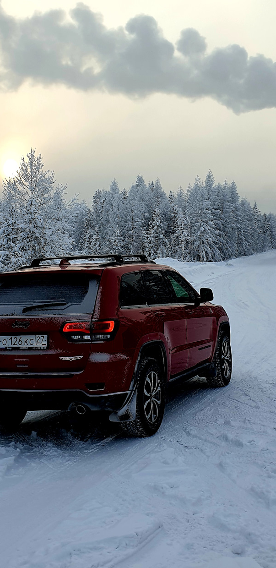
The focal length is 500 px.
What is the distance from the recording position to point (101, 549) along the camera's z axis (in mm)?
3156

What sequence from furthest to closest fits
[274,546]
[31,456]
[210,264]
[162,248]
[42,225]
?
[162,248] > [210,264] > [42,225] > [31,456] > [274,546]

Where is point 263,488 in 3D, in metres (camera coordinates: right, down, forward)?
(0.92, 1.48, 3.85)

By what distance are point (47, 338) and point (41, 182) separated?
26212mm

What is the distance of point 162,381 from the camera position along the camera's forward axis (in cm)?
549

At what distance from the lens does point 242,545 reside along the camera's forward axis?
3135 mm

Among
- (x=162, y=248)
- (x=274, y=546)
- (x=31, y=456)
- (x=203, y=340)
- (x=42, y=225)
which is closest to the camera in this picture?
(x=274, y=546)

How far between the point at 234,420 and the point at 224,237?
72831 mm

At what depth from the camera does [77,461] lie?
4.54 meters

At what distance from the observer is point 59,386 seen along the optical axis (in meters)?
4.52

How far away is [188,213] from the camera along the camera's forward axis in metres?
71.7

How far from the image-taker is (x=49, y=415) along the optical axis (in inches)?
243

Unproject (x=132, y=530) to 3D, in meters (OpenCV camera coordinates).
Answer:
(-0.03, 1.52, 3.35)

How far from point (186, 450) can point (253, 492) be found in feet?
3.26

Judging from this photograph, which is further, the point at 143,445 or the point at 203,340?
the point at 203,340

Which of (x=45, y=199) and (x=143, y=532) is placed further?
(x=45, y=199)

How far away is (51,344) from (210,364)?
10.1 ft

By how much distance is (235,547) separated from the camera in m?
3.12

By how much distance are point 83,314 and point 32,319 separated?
0.48m

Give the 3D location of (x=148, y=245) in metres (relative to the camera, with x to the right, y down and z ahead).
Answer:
(1.67, -5.88, 76.27)

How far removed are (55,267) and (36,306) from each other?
74 centimetres

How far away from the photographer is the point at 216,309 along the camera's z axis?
740cm
